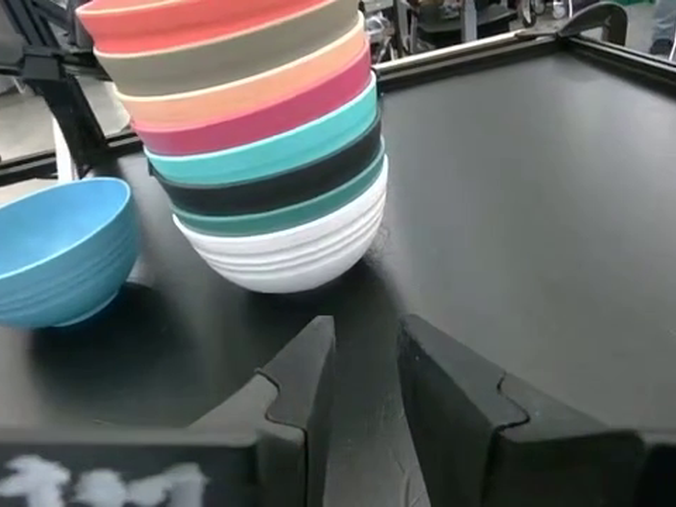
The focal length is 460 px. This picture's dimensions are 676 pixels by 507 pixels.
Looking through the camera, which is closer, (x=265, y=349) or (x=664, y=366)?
(x=664, y=366)

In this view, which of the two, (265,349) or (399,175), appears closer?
(265,349)

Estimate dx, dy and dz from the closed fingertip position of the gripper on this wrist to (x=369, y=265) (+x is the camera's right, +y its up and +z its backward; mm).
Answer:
(17, 10, -236)

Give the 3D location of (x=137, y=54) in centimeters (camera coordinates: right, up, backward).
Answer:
(-9.2, 9.1, -20.3)

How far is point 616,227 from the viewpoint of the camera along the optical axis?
322mm

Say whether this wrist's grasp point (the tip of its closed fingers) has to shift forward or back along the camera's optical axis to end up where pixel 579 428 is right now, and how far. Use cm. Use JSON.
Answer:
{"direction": "back", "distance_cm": 5.1}

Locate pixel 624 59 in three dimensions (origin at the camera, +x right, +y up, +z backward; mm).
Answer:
(345, 234, -556)

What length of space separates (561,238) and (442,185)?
0.411 ft

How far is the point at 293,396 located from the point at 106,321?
340 millimetres

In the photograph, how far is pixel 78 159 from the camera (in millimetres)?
672

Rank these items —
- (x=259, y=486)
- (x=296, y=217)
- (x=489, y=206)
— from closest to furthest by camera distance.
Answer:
(x=259, y=486) < (x=296, y=217) < (x=489, y=206)

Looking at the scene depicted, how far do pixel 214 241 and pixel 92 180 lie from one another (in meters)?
0.20

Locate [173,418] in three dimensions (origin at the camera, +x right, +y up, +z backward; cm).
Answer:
(-9.6, -9.7, -26.1)

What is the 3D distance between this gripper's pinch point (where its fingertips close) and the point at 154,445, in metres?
0.08

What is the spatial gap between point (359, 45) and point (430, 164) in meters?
0.24

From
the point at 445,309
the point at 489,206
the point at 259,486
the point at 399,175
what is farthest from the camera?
the point at 399,175

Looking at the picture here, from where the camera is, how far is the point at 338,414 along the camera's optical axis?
24.3cm

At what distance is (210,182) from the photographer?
24.1 cm

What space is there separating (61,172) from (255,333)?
1.675ft

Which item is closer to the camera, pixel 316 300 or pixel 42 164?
pixel 316 300

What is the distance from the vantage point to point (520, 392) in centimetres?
6.8

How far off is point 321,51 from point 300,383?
191 millimetres

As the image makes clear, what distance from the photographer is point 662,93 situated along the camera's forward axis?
480mm

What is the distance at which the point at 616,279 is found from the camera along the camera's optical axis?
283mm

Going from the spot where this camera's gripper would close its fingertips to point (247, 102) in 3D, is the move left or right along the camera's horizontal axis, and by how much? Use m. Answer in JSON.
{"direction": "left", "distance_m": 0.050}

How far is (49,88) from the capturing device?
0.61 meters

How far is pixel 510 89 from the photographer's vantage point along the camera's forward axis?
58.4 centimetres
